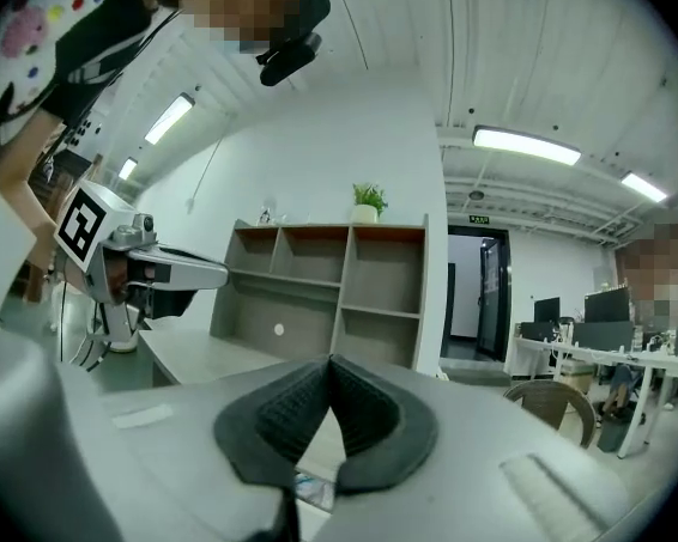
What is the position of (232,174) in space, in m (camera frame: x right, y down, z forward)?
(-0.826, -0.764, 1.185)

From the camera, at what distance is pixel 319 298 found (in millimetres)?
739

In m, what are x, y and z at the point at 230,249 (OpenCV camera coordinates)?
(-0.549, -0.108, 0.828)

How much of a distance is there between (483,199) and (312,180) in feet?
9.506

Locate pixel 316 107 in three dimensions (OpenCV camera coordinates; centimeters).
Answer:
(-14.9, -121.6, 105.5)

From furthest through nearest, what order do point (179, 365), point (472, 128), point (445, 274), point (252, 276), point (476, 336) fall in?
point (476, 336) > point (472, 128) > point (252, 276) > point (445, 274) > point (179, 365)

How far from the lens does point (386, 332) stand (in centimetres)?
63.1

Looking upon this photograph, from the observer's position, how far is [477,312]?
3.365 metres

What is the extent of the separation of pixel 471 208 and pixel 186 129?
460.4 cm

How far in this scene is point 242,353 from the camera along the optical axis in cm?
65.7

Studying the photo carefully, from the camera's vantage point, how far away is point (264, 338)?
78.8cm

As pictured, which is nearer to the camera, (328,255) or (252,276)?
(328,255)

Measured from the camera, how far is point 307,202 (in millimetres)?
864

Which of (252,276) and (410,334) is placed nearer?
(410,334)

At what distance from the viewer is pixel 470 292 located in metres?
3.504

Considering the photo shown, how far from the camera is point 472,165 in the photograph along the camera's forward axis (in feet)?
5.861

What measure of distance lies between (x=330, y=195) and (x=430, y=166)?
0.490m

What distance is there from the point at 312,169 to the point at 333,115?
1.595 feet

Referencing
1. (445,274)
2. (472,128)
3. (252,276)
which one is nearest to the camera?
(445,274)

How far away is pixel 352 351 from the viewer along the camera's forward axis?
652 millimetres

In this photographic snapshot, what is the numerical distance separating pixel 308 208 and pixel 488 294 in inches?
148.63

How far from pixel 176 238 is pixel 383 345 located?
190.2 centimetres
